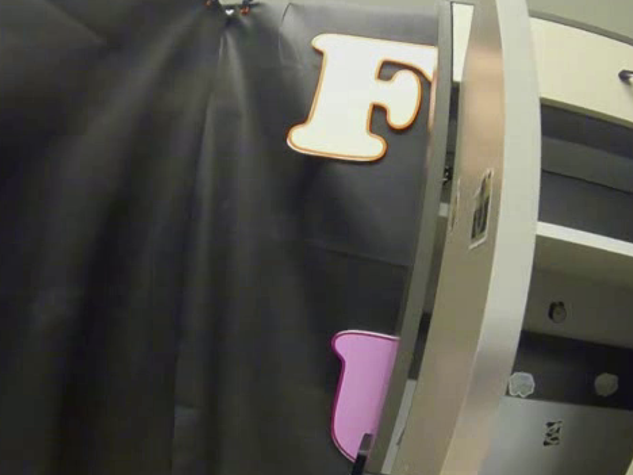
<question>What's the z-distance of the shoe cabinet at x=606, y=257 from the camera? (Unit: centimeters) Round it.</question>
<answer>It's about 42 cm away.</answer>
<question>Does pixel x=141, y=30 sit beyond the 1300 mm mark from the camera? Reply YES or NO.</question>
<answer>NO</answer>
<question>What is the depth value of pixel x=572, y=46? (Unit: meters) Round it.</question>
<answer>I'd estimate 0.40 m.</answer>
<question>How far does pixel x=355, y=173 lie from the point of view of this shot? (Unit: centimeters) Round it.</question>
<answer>About 70 cm.</answer>
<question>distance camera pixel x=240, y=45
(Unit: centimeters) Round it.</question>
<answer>About 78 cm from the camera.</answer>
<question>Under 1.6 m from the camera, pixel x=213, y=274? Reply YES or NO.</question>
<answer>YES</answer>
